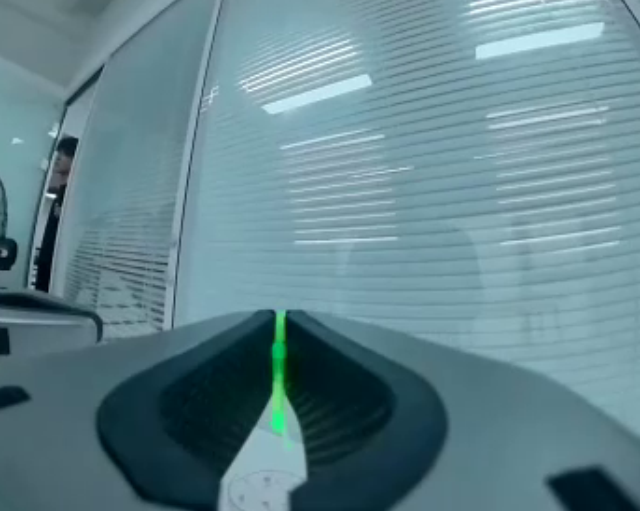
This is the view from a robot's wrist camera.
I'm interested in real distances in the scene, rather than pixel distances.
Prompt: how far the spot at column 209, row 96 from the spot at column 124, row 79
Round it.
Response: around 74 cm

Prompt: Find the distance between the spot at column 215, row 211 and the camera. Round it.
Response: around 65 cm

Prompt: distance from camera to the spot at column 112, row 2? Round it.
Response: around 134 cm

